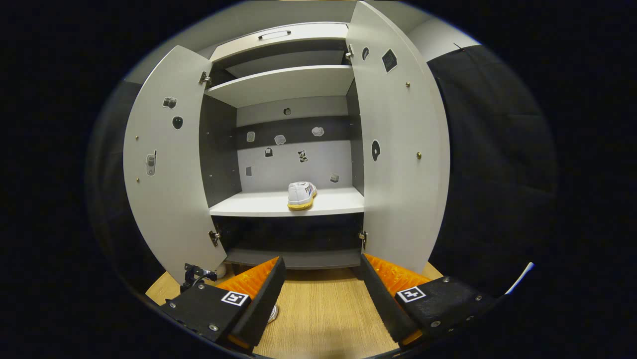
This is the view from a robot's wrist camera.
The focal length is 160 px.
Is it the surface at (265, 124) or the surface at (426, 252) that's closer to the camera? surface at (426, 252)
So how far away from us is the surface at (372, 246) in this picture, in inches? 12.7
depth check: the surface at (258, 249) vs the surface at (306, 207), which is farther surface at (258, 249)
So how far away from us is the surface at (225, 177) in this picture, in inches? 20.5
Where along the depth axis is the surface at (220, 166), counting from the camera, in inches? 19.2
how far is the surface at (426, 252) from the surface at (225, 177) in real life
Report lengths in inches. 24.6
